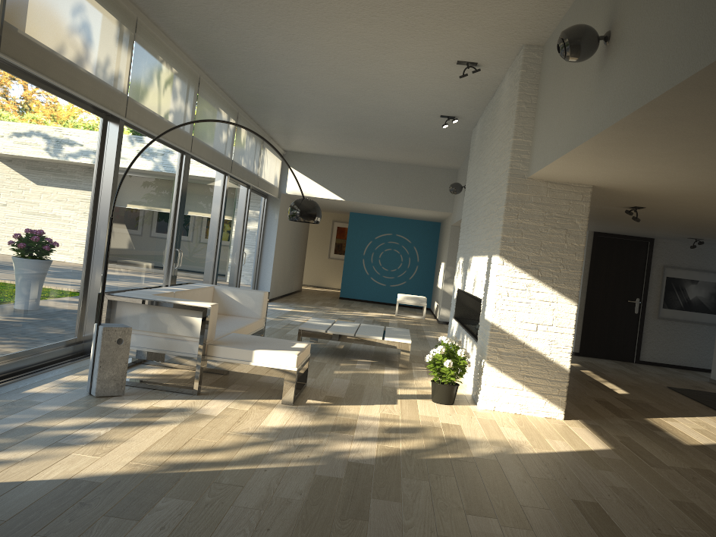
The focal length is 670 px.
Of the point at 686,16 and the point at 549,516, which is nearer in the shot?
the point at 686,16

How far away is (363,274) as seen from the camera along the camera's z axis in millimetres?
16827

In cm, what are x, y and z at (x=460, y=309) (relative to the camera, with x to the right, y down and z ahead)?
(133, 54, 881)

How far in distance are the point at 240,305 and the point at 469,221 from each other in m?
3.00

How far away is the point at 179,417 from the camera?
167 inches

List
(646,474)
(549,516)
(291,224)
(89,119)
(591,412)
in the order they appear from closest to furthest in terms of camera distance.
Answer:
(549,516), (646,474), (89,119), (591,412), (291,224)

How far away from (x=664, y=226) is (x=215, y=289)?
17.9ft

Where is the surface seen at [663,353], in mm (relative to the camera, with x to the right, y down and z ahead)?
(4710, 1316, 10417)

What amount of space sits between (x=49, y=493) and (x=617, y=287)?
934cm

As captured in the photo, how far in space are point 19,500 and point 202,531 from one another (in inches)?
30.1

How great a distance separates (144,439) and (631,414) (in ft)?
14.6

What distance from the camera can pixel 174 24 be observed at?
6137mm

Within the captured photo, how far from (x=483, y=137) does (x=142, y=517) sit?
618 cm

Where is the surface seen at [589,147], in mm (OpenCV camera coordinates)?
(1382, -722, 4008)

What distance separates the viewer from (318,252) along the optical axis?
20.7 m

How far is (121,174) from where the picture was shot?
19.9 feet

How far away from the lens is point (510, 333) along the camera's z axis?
5.59m

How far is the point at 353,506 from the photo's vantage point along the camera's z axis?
10.2 ft

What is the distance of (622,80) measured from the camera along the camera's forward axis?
330 cm

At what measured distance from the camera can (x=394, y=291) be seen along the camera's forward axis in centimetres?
1678

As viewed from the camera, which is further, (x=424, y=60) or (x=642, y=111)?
(x=424, y=60)

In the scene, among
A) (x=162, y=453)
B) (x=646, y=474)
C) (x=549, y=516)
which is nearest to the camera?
(x=549, y=516)

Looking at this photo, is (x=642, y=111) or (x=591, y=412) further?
(x=591, y=412)
